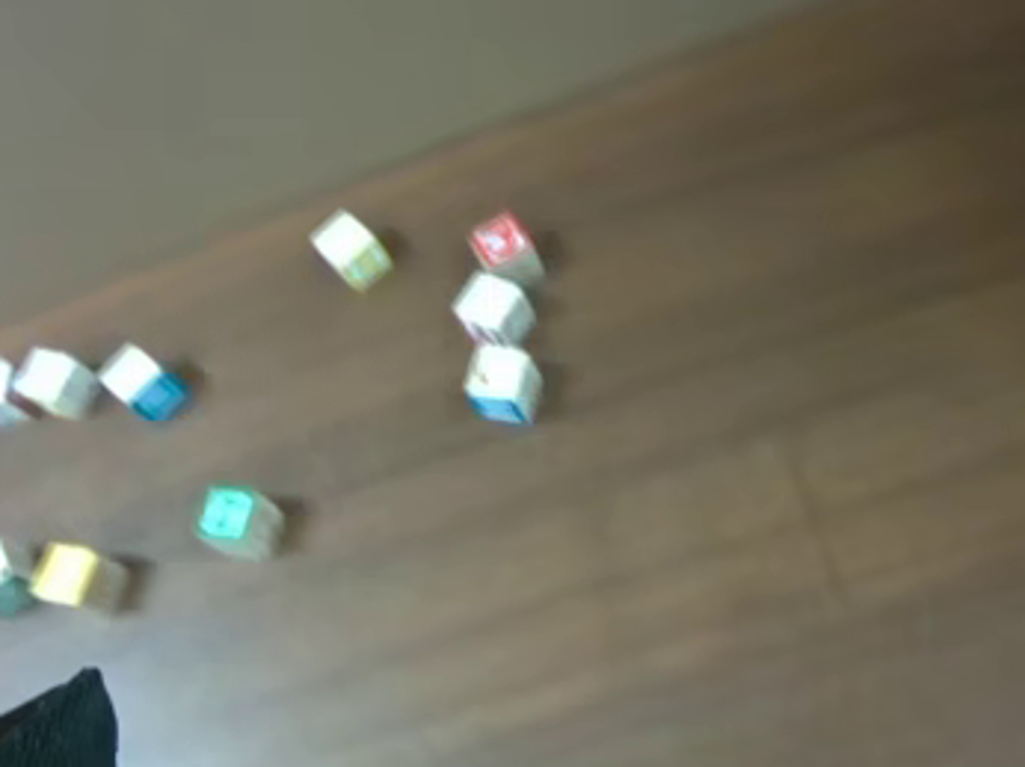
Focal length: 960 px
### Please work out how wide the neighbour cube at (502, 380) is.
Around 41 millimetres.

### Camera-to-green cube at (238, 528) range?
Around 519 millimetres.

